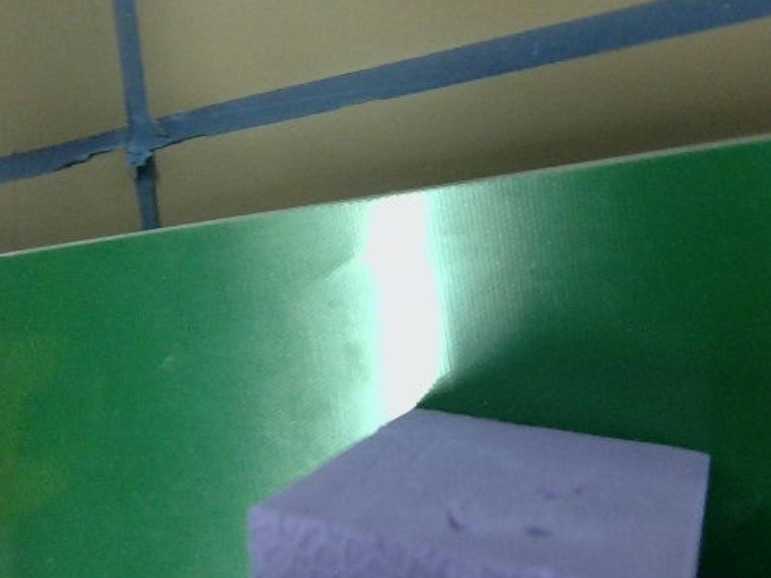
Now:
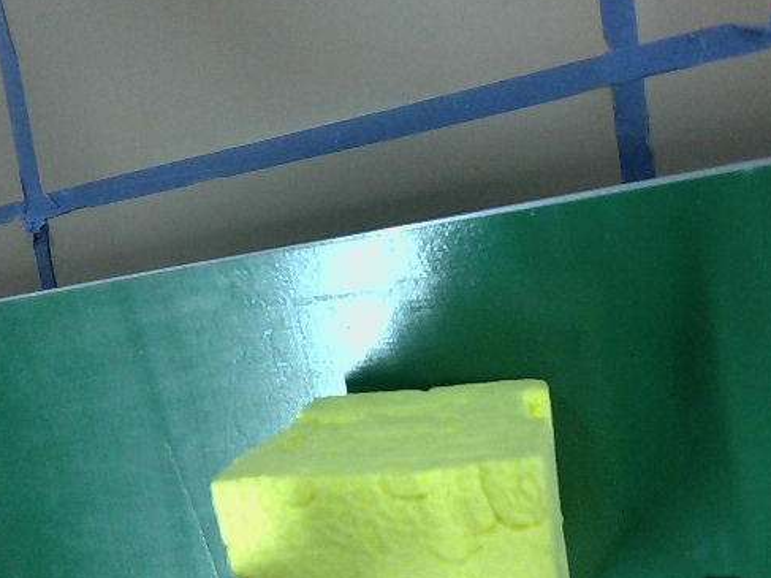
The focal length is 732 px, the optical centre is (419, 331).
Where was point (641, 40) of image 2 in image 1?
out of view
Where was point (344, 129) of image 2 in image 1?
[536, 40]
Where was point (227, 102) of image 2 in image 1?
[385, 7]
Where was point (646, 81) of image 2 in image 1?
out of view
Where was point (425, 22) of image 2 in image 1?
out of view
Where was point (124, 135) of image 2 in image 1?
[252, 49]
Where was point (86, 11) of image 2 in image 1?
out of view
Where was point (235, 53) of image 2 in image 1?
out of view
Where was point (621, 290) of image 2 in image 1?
out of view
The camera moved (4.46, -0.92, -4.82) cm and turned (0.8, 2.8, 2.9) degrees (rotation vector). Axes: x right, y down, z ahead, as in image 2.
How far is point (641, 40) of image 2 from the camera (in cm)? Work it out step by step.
Match in image 1: out of view, so can't triangulate
Depth by eye ≈ 21.9 cm
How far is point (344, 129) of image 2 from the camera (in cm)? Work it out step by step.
Match in image 1: (536, 40)
Lens distortion: small
Corrected for the turn = (536, 40) rotated by (-0.8, -2.8, -2.9) degrees = (485, 49)
Shift in x = 485 − 344 = 141 px
Pixels from centre = 485 − 419 = 66 px
Depth = (focal length × move right − pixels from centre × move ahead) / shift = (732 × 4.46 − 66 × (-4.82)) / 141 = (3264.72 − (-318.12)) / 141 = 3582.84 / 141 = 25.4 cm
